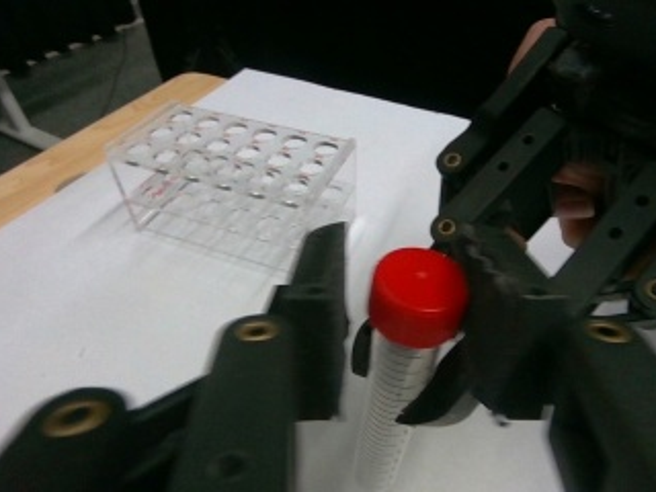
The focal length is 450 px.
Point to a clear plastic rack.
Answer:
(236, 185)

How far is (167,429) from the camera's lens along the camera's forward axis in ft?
0.214

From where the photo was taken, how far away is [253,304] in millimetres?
306

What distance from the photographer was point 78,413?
0.060 meters

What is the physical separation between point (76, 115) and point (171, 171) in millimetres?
1727

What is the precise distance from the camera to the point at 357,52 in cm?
107.1

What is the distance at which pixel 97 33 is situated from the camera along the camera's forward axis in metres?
2.233

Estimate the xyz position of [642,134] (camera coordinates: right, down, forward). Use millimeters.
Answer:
(83, -30, 111)

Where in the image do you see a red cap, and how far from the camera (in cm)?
(419, 298), 9.0 cm

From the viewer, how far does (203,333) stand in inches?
11.45

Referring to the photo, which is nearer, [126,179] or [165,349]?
[165,349]

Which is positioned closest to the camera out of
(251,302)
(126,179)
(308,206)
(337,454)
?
(337,454)

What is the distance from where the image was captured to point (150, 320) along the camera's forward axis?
29.9 centimetres

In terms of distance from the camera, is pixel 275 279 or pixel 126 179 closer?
pixel 275 279

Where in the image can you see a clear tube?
(386, 408)

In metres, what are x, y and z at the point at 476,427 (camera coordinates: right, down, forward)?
(0.082, 0.100, 0.238)

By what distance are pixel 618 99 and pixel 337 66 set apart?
44.18 inches

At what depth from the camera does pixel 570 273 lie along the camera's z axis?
0.105 meters

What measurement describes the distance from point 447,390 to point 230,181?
0.715ft

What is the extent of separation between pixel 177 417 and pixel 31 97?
7.302 feet
